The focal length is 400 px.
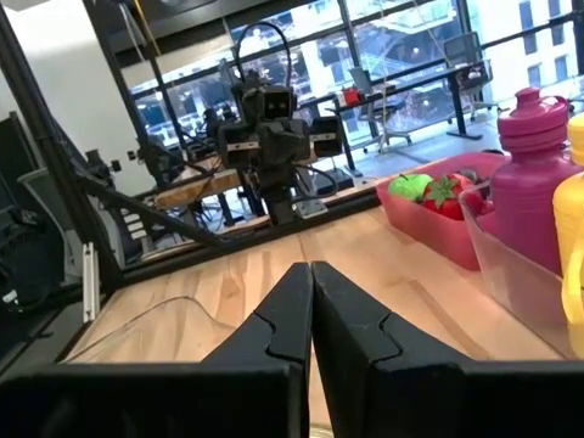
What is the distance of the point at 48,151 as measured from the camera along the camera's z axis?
2.244ft

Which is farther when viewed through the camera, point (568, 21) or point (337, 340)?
point (568, 21)

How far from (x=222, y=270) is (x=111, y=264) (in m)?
0.234

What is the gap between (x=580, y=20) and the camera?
13.660ft

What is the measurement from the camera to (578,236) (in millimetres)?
242

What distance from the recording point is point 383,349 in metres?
0.062

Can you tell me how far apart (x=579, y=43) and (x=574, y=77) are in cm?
62.9

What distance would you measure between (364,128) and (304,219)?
179.21 inches

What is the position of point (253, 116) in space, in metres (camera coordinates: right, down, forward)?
(-0.060, -0.160, 0.614)

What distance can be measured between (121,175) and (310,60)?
3.326 metres

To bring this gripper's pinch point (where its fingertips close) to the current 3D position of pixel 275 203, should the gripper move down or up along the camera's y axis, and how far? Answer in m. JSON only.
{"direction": "up", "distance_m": 0.047}

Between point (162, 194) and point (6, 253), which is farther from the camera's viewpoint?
point (162, 194)

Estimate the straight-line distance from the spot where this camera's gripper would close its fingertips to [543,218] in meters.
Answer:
0.252

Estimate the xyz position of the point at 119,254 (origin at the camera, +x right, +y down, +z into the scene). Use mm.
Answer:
(-356, 74, 805)

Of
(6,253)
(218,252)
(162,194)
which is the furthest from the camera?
(162,194)

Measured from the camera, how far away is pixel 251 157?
597 millimetres

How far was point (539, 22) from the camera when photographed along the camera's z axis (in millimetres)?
4658

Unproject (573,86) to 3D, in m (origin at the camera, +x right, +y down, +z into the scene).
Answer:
(3.183, -1.493, 4.513)

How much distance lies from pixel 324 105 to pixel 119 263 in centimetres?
442.6

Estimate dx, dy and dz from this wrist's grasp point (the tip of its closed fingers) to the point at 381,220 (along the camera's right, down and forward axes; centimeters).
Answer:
(15.0, -1.5, 59.4)

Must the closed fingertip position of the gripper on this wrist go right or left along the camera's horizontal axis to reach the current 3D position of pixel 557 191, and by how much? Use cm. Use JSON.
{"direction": "right", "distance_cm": 16.9}

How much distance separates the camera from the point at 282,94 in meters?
0.599

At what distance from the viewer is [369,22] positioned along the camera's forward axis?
4.745m

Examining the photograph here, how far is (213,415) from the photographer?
1.35 inches

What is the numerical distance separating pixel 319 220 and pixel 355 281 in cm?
26.3

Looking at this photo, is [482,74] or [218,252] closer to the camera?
[218,252]

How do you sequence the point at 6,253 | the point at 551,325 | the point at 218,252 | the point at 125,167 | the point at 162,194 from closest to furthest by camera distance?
the point at 551,325 < the point at 218,252 < the point at 6,253 < the point at 162,194 < the point at 125,167
